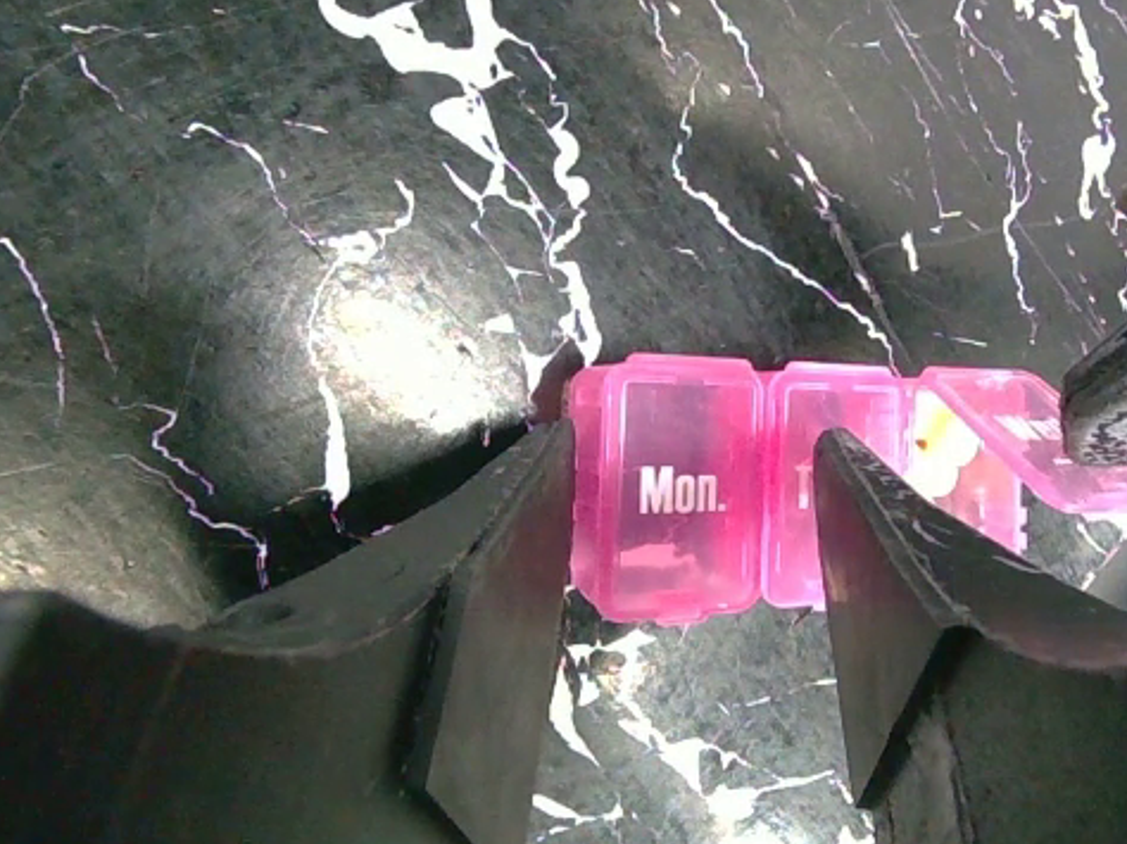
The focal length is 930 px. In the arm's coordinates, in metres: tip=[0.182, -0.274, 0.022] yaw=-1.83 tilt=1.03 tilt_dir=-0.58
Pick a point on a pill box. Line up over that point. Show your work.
Pill box: pixel (712, 548)
Where the gripper would land: (690, 452)
Error right in the picture ≈ 0.000 m
Error up in the picture ≈ -0.015 m
Picture right, in the arm's axes = (cos(yaw), sin(yaw)) = (cos(-1.83), sin(-1.83)) = (-0.256, -0.967)
Picture up, in the arm's axes = (-sin(yaw), cos(yaw)) = (0.967, -0.256)
Move = error right · picture right + error up · picture up = 0.000 · (-0.256, -0.967) + (-0.015) · (0.967, -0.256) = (-0.015, 0.004) m
Target = tip + move = (0.182, -0.274) + (-0.015, 0.004) = (0.167, -0.270) m
Distance to move = √((-0.015)² + 0.004²) = 0.016 m
Lined up before the move (within 0.02 m)? 0.016 < 0.02, so yes
